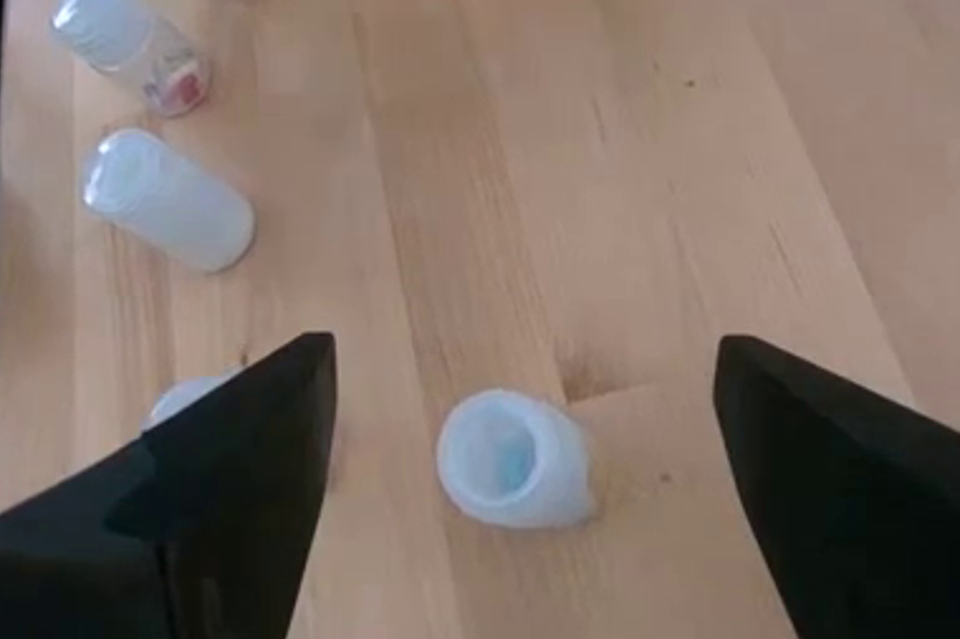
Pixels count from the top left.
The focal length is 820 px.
(1) What's the minimum gripper opening that fits around the small pale bottle at (150, 190)?
Options: 3.1 centimetres | 5.2 centimetres
Solution: 3.1 centimetres
(2) Find the depth of the small pale bottle at (150, 190).
Options: 15.6 centimetres | 47.1 centimetres | 27.1 centimetres | 81.8 centimetres
Solution: 27.1 centimetres
(3) Please tell me the depth of the vial at (112, 31) as seen from the camera.
Options: 20.1 centimetres | 8.6 centimetres | 13.1 centimetres | 30.8 centimetres
Solution: 30.8 centimetres
